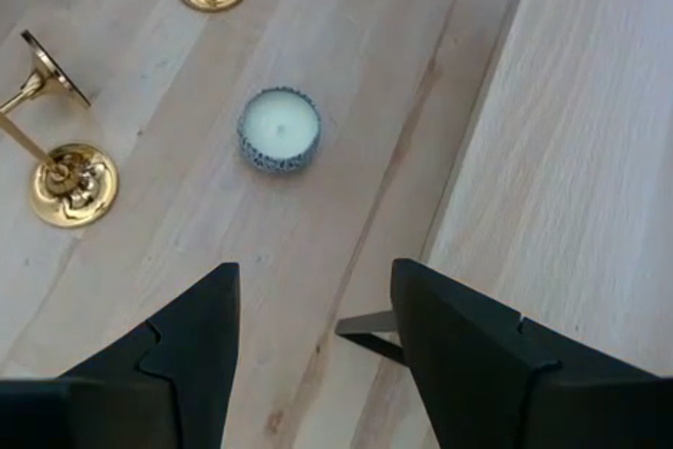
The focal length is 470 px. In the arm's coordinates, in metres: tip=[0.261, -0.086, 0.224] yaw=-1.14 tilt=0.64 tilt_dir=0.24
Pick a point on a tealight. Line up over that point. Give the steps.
Tealight: pixel (277, 126)
Spot straight below the gripper: (240, 310)
Error right in the picture ≈ 0.024 m
Error up in the picture ≈ 0.131 m
Picture right, in the arm's axes = (cos(yaw), sin(yaw)) = (cos(-1.14), sin(-1.14)) = (0.418, -0.909)
Picture up, in the arm's axes = (-sin(yaw), cos(yaw)) = (0.909, 0.418)
Move = error right × picture right + error up × picture up = 0.024 × (0.418, -0.909) + 0.131 × (0.909, 0.418) = (0.129, 0.033) m
New position = tip + move = (0.261, -0.086) + (0.129, 0.033) = (0.390, -0.053) m
Distance to move = √(0.129² + 0.033²) = 0.133 m
Lined up before the move (within 0.02 m)? 0.133 ≥ 0.02, so no
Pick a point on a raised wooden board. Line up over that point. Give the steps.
Raised wooden board: pixel (610, 148)
Spot straight below the gripper: (240, 310)
Error right in the picture ≈ 0.169 m
Error up in the picture ≈ 0.072 m
Picture right, in the arm's axes = (cos(yaw), sin(yaw)) = (cos(-1.14), sin(-1.14)) = (0.418, -0.909)
Picture up, in the arm's axes = (-sin(yaw), cos(yaw)) = (0.909, 0.418)
Move = error right × picture right + error up × picture up = 0.169 × (0.418, -0.909) + 0.072 × (0.909, 0.418) = (0.136, -0.124) m
New position = tip + move = (0.261, -0.086) + (0.136, -0.124) = (0.397, -0.210) m
Distance to move = √(0.136² + (-0.124)²) = 0.184 m
Lined up before the move (within 0.02 m)? 0.184 ≥ 0.02, so no
